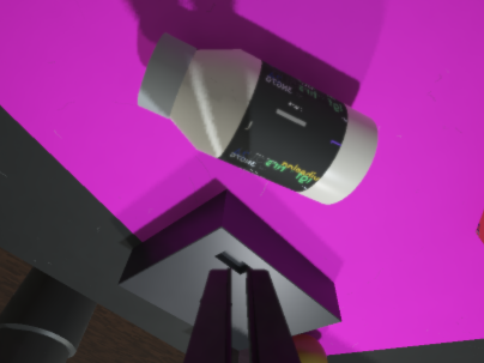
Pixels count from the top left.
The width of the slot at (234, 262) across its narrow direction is 1.1 cm.
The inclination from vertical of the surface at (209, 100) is 56 deg.
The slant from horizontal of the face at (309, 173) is 2 deg.
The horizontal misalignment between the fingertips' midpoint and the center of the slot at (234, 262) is 6.7 cm.
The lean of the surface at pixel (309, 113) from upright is 36 deg.
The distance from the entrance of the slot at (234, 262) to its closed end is 0.5 cm.
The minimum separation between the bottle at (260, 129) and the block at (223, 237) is 3.9 cm.
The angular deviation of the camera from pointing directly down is 40 deg.
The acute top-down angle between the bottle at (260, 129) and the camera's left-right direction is 27 deg.
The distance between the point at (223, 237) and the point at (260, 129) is 7.9 cm.
